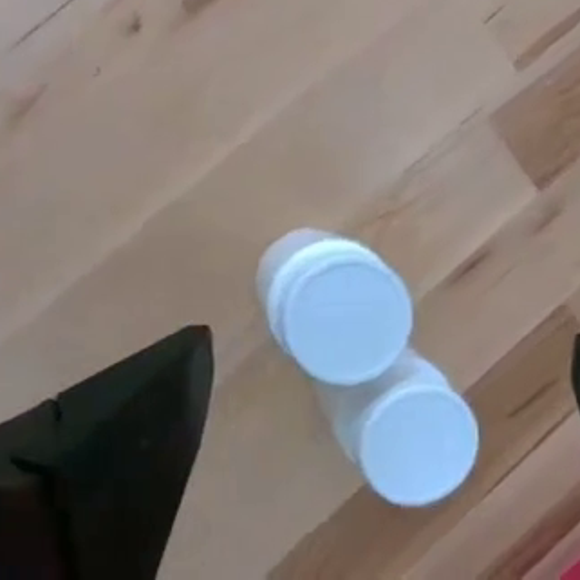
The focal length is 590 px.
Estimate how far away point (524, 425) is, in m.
0.252
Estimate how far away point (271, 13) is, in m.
0.210
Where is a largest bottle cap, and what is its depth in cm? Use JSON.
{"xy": [335, 297], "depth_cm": 15.3}
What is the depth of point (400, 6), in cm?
22.0
